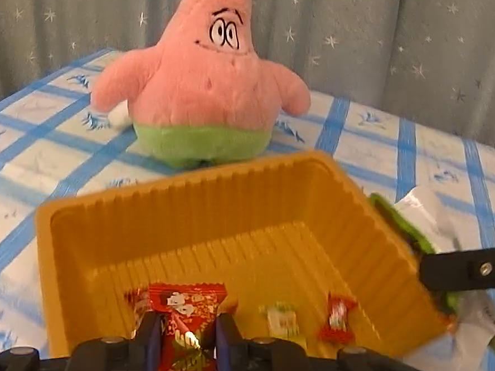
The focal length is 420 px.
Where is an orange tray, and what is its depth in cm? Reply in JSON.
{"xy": [91, 225], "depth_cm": 34.3}
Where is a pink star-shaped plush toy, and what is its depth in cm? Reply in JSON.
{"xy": [208, 86], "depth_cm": 39.3}
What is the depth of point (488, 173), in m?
0.512
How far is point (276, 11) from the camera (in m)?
0.697
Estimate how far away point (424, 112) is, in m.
0.667
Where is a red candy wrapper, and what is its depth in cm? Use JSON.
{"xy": [184, 333], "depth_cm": 14.9}
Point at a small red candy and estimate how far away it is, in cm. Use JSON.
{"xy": [336, 321], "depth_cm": 30.9}
